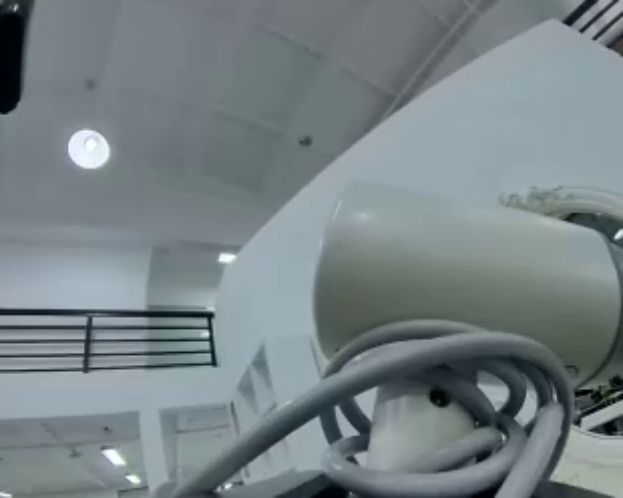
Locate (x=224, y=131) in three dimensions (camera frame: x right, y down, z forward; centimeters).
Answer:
(-141.7, -186.2, 503.2)

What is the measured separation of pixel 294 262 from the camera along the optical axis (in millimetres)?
1944

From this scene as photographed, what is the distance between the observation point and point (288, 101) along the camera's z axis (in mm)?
4885

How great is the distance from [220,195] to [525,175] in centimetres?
542.5

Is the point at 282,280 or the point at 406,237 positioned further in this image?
the point at 282,280

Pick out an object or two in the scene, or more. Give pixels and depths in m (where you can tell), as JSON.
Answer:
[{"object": "grey cord", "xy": [439, 456]}, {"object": "barrel", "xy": [465, 284], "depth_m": 0.091}]

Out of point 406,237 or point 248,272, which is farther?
point 248,272

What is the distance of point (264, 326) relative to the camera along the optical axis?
2.287 metres

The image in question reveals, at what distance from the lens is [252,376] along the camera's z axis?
1.655 meters

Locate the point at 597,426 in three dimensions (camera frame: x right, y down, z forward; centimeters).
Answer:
(62.3, 37.8, 39.5)

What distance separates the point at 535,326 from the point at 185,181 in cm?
597.0

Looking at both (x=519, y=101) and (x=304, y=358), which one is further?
(x=304, y=358)

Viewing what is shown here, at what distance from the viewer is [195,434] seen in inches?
150.61

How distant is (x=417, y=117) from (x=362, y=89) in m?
4.263

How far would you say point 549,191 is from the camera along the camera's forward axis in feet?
1.921

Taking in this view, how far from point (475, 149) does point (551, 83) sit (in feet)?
0.982

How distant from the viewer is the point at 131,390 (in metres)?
2.974

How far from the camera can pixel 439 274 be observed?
9.4cm
